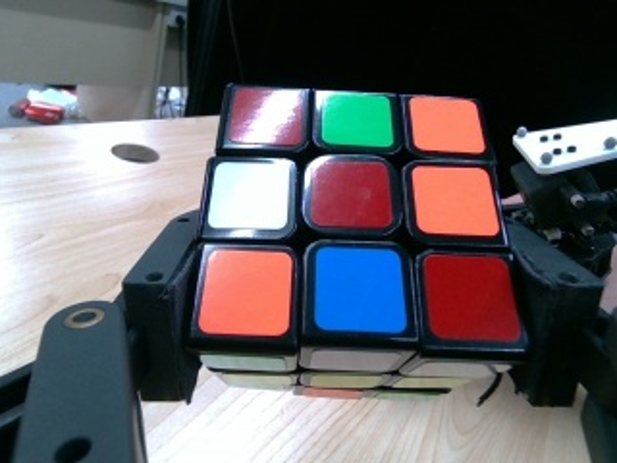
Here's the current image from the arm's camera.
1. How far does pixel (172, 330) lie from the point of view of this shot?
approximately 7.3 cm
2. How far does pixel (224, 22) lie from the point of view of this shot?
approximately 132.7 cm
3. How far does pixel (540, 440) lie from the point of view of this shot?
approximately 26.2 cm
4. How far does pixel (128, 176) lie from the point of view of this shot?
approximately 38.8 cm
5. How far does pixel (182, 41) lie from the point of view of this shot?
approximately 173.5 cm
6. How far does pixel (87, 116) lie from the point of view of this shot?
approximately 190.0 cm
